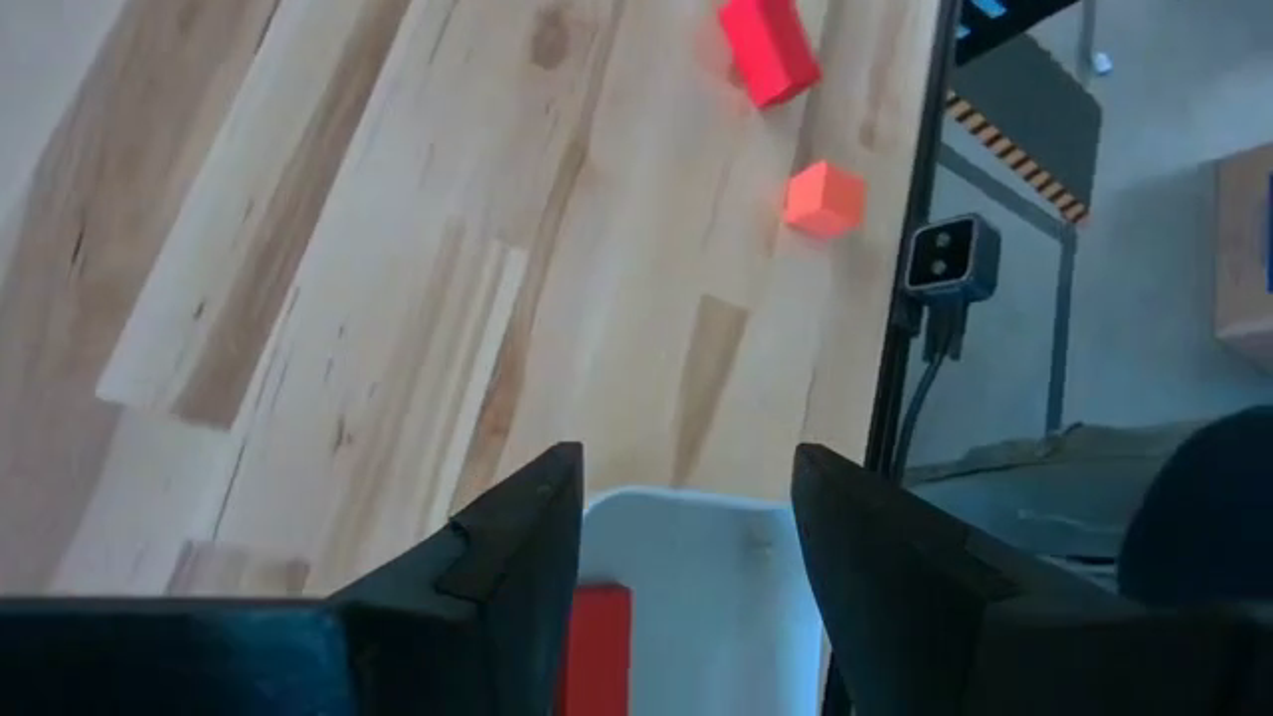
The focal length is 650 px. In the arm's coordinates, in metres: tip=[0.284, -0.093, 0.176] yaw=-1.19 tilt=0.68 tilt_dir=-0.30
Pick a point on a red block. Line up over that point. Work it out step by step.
Red block: pixel (776, 60)
Going straight down, the gripper lands at: (464, 473)
Gap right in the picture: about 0.152 m
Gap up in the picture: about 0.223 m
Picture right, in the arm's axes = (cos(yaw), sin(yaw)) = (cos(-1.19), sin(-1.19)) = (0.372, -0.928)
Picture up, in the arm's axes = (-sin(yaw), cos(yaw)) = (0.928, 0.372)
Move = gap right * picture right + gap up * picture up = 0.152 * (0.372, -0.928) + 0.223 * (0.928, 0.372) = (0.263, -0.058) m
Goal = tip + move = (0.284, -0.093) + (0.263, -0.058) = (0.547, -0.151) m
Distance to move = sqrt(0.263^2 + (-0.058)^2) = 0.269 m
Lined up to begin with (within 0.02 m)? 0.269 >= 0.02, so no
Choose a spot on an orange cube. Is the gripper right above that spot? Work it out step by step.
Orange cube: pixel (824, 207)
Going straight down, the gripper lands at: (464, 473)
Gap right in the picture: about 0.181 m
Gap up in the picture: about 0.143 m
Picture right, in the arm's axes = (cos(yaw), sin(yaw)) = (cos(-1.19), sin(-1.19)) = (0.372, -0.928)
Picture up, in the arm's axes = (-sin(yaw), cos(yaw)) = (0.928, 0.372)
Move = gap right * picture right + gap up * picture up = 0.181 * (0.372, -0.928) + 0.143 * (0.928, 0.372) = (0.200, -0.115) m
Goal = tip + move = (0.284, -0.093) + (0.200, -0.115) = (0.484, -0.208) m
Distance to move = sqrt(0.200^2 + (-0.115)^2) = 0.231 m
Lined up (within 0.02 m)? 0.231 >= 0.02, so no
